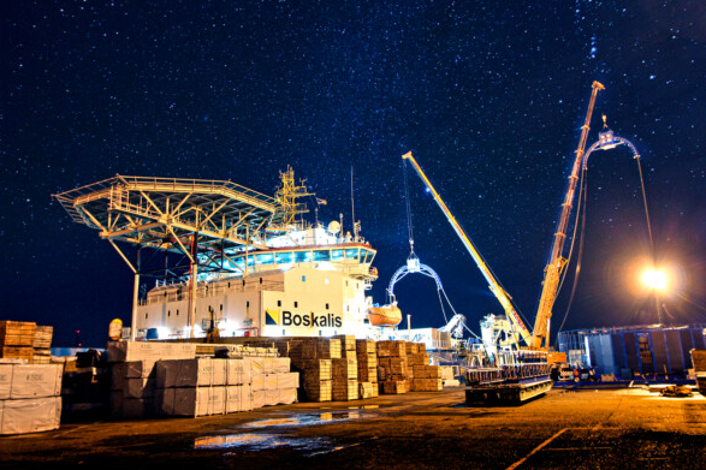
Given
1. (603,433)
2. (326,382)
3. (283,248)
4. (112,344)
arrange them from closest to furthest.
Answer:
(603,433) → (112,344) → (326,382) → (283,248)

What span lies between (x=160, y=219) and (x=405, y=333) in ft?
89.1

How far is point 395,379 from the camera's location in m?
25.5

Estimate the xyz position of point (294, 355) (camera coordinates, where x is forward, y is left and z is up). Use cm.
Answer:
(2036, 248, -506)

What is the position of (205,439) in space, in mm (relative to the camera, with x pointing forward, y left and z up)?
(9047, 2761, -3817)

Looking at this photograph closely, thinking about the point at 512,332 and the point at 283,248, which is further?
the point at 512,332

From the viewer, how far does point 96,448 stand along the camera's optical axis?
826cm

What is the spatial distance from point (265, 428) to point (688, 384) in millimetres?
22835

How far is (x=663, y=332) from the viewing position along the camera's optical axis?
122 ft

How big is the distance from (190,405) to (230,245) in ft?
104

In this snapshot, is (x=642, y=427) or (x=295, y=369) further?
(x=295, y=369)

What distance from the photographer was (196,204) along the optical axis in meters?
37.8

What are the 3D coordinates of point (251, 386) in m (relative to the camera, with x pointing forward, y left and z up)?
(16.00, 3.34, -5.01)

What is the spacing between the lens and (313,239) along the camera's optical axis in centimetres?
4377

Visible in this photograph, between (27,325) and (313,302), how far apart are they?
77.7 ft

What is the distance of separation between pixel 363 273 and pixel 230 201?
12.4 m

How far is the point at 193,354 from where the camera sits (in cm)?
1642

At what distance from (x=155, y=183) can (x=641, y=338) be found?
125 feet

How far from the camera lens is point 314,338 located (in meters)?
21.1

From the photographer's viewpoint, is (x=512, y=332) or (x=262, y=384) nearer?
(x=262, y=384)

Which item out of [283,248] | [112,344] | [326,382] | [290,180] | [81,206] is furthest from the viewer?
[290,180]

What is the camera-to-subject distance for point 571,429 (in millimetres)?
8858

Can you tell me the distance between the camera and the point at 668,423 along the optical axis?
912cm
